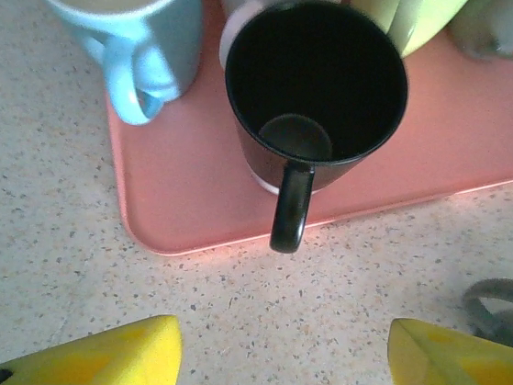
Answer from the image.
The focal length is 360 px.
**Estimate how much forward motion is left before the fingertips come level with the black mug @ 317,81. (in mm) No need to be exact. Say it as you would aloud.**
one hundred sixty-seven millimetres

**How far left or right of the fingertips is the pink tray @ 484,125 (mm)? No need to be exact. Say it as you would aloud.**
one hundred sixty millimetres to the right

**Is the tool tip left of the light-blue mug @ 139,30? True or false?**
false

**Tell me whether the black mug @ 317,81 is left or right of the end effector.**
right

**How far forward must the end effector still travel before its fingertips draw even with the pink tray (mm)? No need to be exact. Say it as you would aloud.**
two hundred twenty millimetres

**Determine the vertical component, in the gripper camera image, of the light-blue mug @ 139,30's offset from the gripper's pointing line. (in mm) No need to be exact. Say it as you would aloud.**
seventy millimetres up

